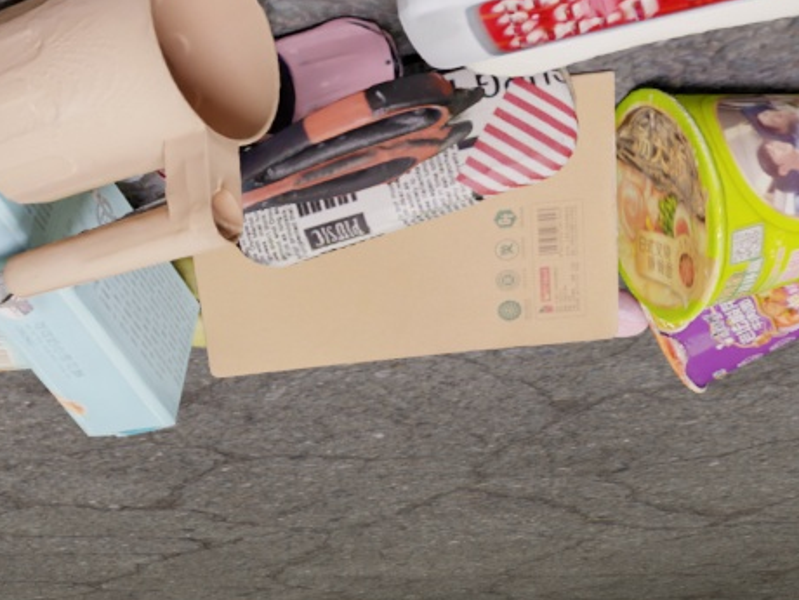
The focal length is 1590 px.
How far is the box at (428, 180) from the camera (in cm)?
70.2
